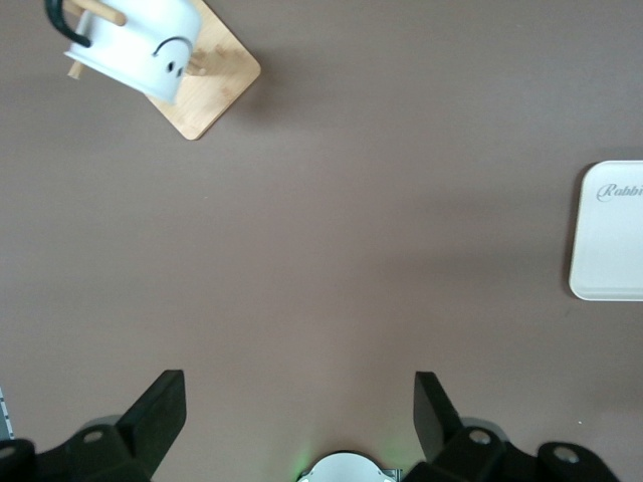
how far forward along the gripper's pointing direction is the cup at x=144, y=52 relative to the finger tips 177 mm from the fingertips.
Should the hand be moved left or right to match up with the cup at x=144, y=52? For the cup at x=144, y=52, it's left.
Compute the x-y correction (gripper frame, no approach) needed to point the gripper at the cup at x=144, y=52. Go 141 mm left and 209 mm up.
